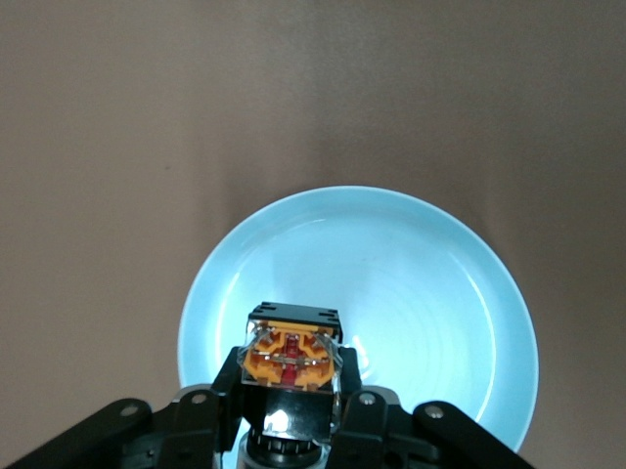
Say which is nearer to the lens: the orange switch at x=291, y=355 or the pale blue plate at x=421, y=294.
The orange switch.
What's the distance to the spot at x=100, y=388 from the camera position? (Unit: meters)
0.239 meters.
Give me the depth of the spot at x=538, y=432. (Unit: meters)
0.205 meters.
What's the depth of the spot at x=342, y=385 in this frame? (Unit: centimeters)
13.0 centimeters.
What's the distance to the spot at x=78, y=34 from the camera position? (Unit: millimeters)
230 millimeters.
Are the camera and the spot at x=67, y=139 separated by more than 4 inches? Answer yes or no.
Yes.
